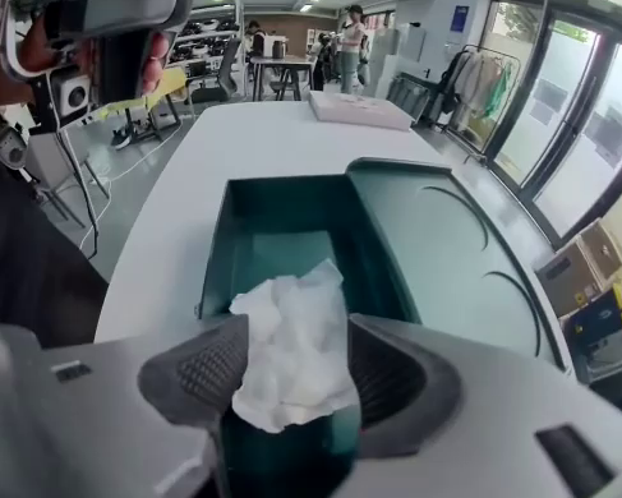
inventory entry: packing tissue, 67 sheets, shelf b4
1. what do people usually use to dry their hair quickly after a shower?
a hair dryer
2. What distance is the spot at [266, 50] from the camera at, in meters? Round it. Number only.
1.56
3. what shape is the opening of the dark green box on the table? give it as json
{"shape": "rectangle"}
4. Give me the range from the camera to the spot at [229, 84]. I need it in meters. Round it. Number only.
1.47
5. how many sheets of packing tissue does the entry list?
the entry lists 67 sheets of packing tissue.
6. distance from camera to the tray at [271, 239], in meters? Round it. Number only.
0.21
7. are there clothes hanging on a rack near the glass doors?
yes, there's a rack with clothes hanging on it by the glass doors.
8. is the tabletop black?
no, it's white
